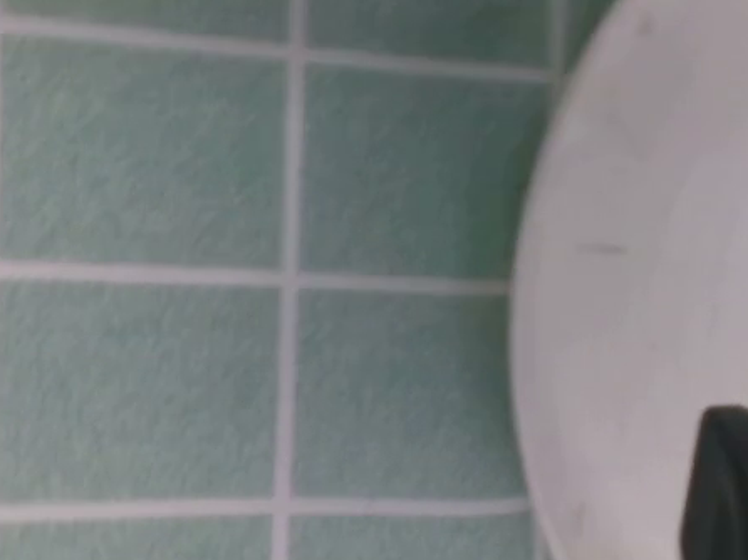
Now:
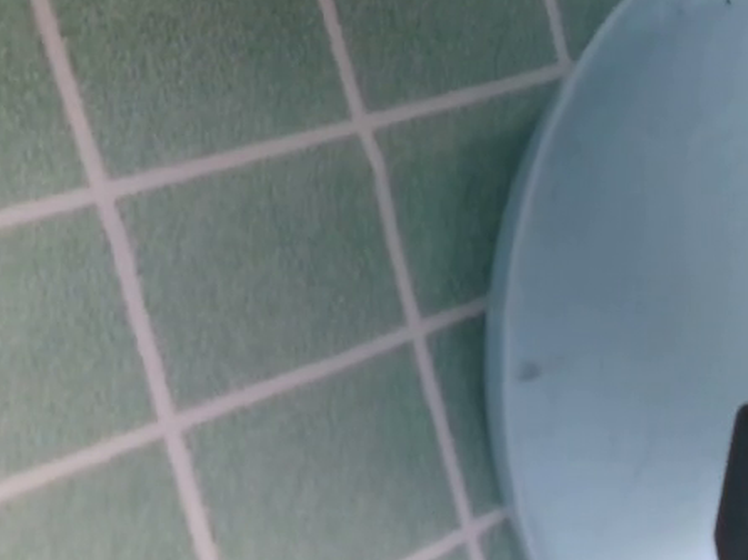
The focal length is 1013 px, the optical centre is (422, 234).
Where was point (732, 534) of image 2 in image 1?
on the gripper
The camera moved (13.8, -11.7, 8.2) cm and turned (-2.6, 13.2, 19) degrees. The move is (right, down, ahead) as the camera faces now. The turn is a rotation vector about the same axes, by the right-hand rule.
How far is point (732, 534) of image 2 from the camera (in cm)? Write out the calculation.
In image 1: it moves with the camera, so can't triangulate
Estimated depth ~ 11.4 cm
